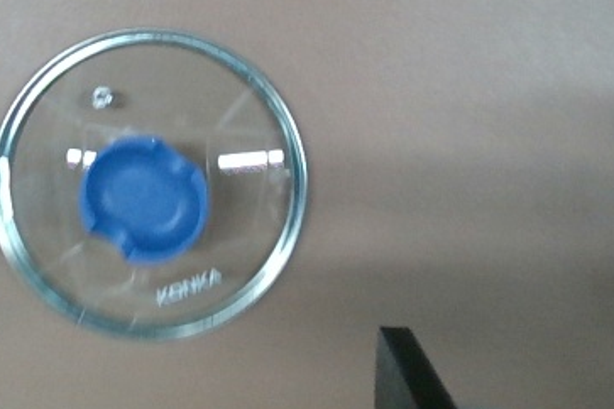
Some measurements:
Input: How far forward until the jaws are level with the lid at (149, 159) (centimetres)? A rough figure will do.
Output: Something like 15 centimetres.
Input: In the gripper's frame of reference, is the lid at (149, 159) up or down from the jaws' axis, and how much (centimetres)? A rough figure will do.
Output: Move the gripper 3 centimetres up.
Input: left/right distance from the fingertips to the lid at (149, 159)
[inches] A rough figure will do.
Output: Best guess: 1 inch to the left.
